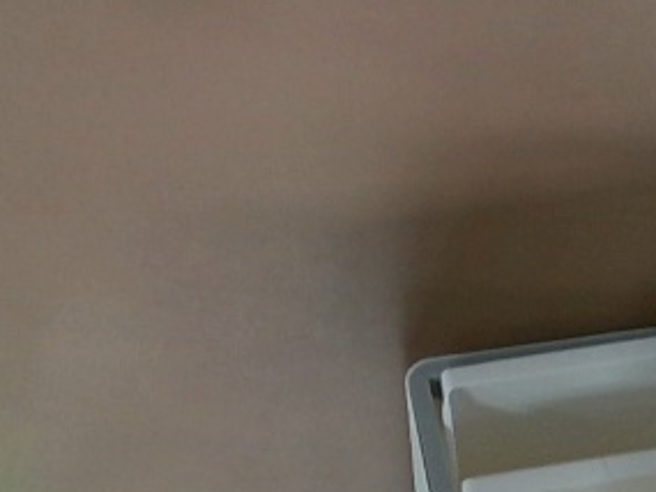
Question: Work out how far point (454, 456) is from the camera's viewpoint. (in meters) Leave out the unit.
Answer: 0.450

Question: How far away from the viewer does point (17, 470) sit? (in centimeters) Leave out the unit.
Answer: 52.0

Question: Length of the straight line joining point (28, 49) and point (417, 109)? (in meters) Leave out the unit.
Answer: 0.153

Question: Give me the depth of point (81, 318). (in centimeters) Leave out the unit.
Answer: 43.2

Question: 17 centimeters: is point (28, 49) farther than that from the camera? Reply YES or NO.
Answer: YES

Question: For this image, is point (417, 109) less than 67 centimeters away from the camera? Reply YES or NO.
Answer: YES

